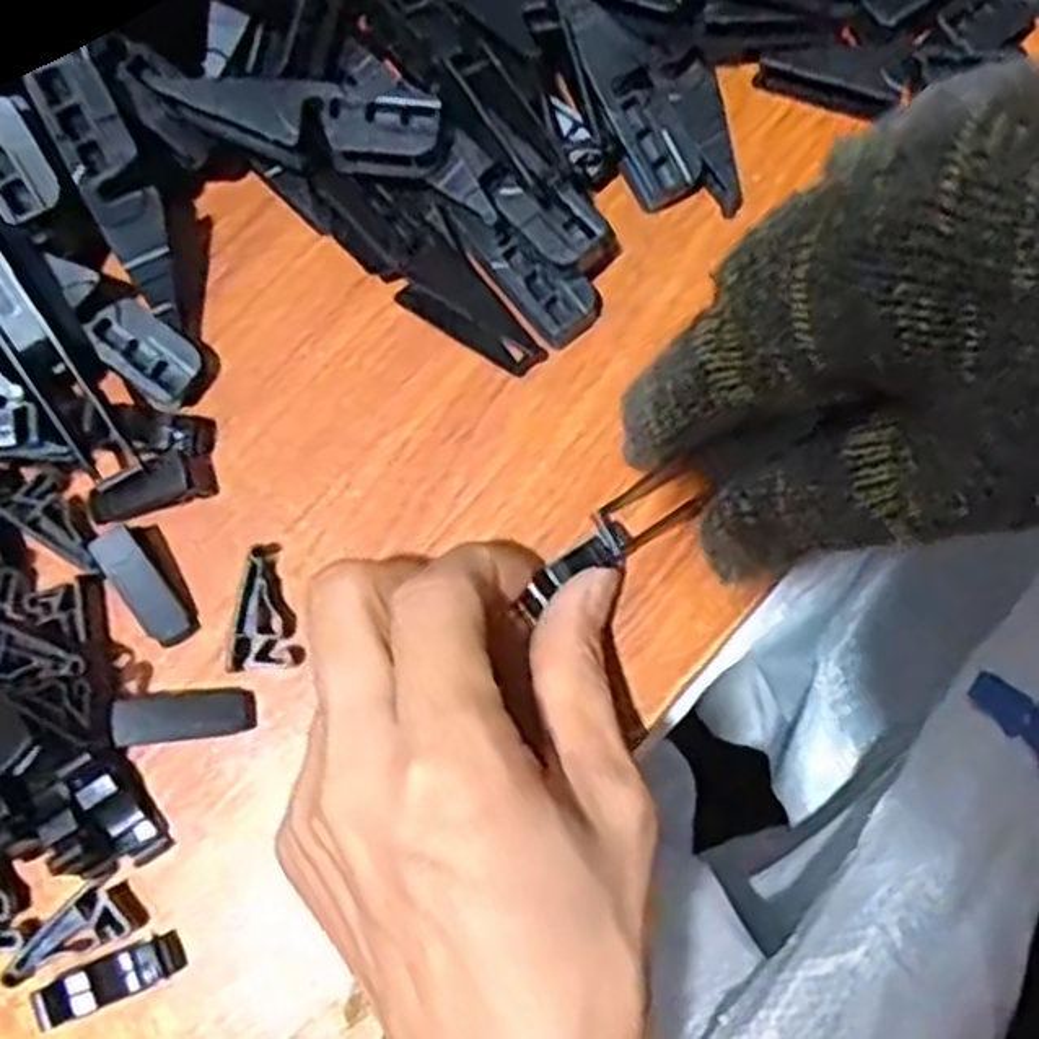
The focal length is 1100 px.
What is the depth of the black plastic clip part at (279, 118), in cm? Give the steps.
Edge pixels: (136, 84), (441, 110)
Real size ≈ 7.1 cm
Apparent size = sqrt((441 - 136)^2 + (110 - 84)^2) = 306 px
Distance from the camera = focal length * real size / apparent size = 1100 * 7.1 / 306 = 25.5 cm
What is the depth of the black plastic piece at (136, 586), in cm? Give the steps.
Edge pixels: (111, 526), (182, 643)
Real size ≈ 3.3 cm
Apparent size = sqrt((182 - 111)^2 + (643 - 526)^2) = 137 px
Distance from the camera = focal length * real size / apparent size = 1100 * 3.3 / 137 = 26.5 cm
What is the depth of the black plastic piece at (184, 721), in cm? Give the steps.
Edge pixels: (110, 724), (256, 707)
Real size ≈ 3.5 cm
Apparent size = sqrt((256 - 110)^2 + (724 - 707)^2) = 147 px
Distance from the camera = focal length * real size / apparent size = 1100 * 3.5 / 147 = 26.2 cm
